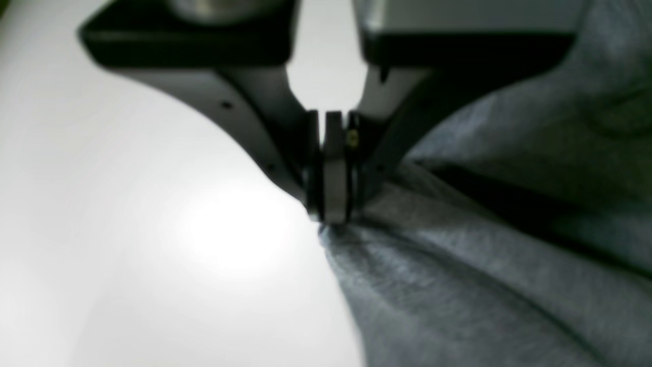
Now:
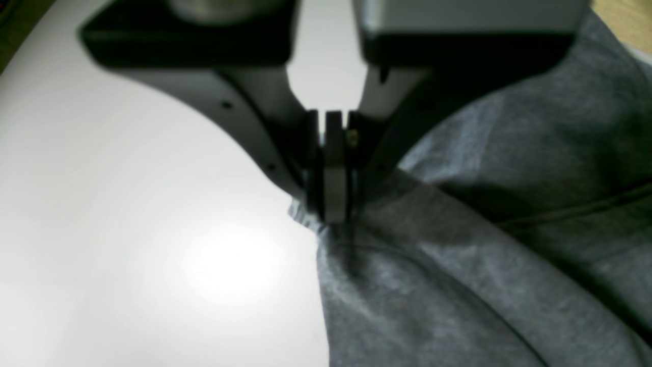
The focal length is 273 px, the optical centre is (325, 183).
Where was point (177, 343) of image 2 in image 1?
[227, 264]
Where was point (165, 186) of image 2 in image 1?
[184, 133]
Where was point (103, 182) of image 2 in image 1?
[116, 137]
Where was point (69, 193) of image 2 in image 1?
[82, 153]
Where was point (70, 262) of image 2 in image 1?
[100, 215]
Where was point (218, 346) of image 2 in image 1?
[266, 260]
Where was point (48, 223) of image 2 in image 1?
[66, 184]
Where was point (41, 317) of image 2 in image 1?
[79, 271]
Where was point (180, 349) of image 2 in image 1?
[231, 268]
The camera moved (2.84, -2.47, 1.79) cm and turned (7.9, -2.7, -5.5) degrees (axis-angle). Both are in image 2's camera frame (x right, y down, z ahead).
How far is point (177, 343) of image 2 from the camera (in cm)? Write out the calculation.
In image 1: (227, 264)
Lens distortion: small
Corrected for the turn = (227, 264) rotated by (-7.9, 2.7, 5.5) degrees = (227, 295)
Shift in x = 227 - 177 = 50 px
Pixels from centre = 227 - 325 = -98 px
Depth = (focal length * move right - pixels from centre * move ahead) / shift = (273 * 2.84 - (-98) * 1.79) / 50 = (775.32 - (-175.42)) / 50 = 950.74 / 50 = 19.0 cm
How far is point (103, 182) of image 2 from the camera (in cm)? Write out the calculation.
In image 1: (116, 137)
Lens distortion: small
Corrected for the turn = (116, 137) rotated by (-7.9, 2.7, 5.5) degrees = (142, 158)
Shift in x = 142 - 103 = 39 px
Pixels from centre = 142 - 325 = -183 px
Depth = (focal length * move right - pixels from centre * move ahead) / shift = (273 * 2.84 - (-183) * 1.79) / 39 = (775.32 - (-327.57)) / 39 = 1102.89 / 39 = 28.3 cm
